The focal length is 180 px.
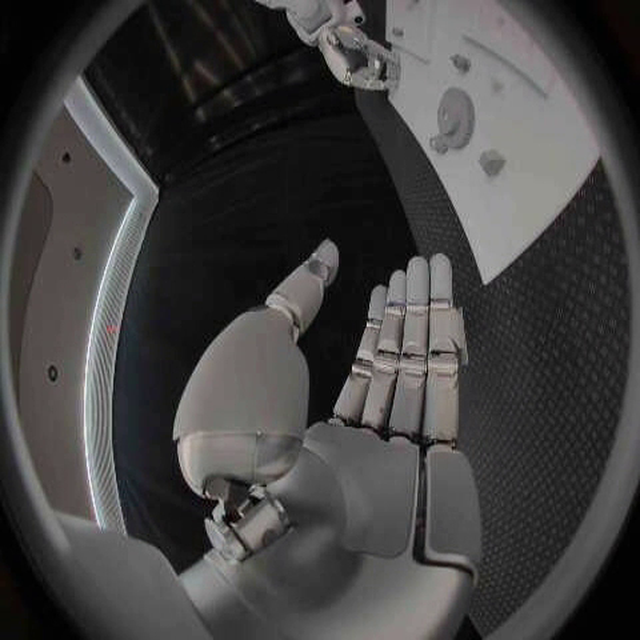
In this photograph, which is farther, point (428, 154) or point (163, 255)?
point (163, 255)

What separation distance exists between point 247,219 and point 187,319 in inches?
21.41

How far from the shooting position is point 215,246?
88.7cm

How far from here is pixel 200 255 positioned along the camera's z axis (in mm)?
885

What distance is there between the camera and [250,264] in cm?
81.5

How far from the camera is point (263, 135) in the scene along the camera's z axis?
1079 millimetres

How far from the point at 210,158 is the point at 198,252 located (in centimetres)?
90.7

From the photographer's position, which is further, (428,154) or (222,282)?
(222,282)

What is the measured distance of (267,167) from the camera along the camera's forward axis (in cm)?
97.1

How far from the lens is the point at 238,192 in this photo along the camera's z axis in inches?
38.07

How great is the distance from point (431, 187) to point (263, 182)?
1031 millimetres

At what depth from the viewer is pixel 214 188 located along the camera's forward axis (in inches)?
40.51

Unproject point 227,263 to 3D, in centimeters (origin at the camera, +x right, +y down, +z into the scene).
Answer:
(-48.9, -24.1, 84.0)

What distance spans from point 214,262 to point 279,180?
0.528m

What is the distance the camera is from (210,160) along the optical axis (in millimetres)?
1141

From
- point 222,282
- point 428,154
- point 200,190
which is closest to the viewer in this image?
point 428,154

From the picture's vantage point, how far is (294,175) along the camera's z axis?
909 millimetres

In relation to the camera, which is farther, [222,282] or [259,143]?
[259,143]

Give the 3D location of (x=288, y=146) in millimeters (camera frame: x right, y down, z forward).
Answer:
(-225, -953, 993)

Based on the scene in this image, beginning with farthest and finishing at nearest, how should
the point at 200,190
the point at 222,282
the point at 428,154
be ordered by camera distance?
the point at 200,190, the point at 222,282, the point at 428,154

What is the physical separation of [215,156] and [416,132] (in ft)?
5.475

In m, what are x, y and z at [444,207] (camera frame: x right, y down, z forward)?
(0.175, -0.130, 0.202)

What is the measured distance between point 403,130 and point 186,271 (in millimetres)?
1155
